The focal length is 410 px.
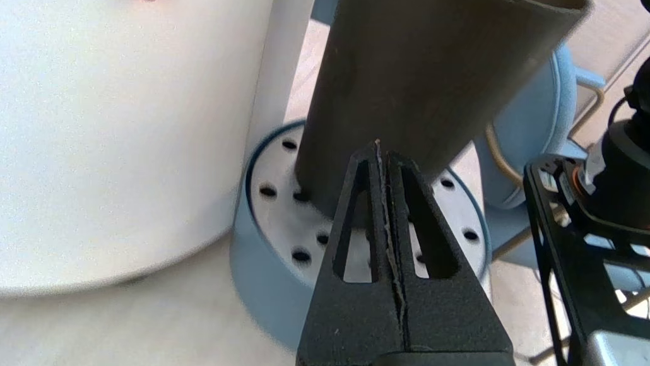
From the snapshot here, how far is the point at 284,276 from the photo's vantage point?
0.563ft

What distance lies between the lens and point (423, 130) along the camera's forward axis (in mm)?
145

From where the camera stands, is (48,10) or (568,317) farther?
(568,317)

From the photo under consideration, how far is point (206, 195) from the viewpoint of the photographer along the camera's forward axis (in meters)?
0.185

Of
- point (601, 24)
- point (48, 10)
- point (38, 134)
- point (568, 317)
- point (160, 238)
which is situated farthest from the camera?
point (601, 24)

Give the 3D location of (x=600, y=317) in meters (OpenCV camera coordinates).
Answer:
(0.214, 0.105, 0.309)

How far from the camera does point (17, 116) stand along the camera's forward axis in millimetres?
124

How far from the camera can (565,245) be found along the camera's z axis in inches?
14.34

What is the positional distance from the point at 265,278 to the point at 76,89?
0.103 m

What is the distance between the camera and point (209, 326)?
19.7 cm

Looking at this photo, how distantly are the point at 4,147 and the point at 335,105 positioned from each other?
0.108 m

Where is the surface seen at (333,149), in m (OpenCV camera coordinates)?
(0.004, -0.014, 0.167)

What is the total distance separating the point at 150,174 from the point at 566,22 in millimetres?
149

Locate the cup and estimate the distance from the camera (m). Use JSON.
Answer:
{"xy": [435, 56], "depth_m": 0.124}

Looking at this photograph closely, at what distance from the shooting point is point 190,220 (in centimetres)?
18.8

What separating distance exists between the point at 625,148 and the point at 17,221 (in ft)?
1.381

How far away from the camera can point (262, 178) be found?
19.7cm

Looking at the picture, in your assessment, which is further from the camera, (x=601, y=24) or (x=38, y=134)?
(x=601, y=24)
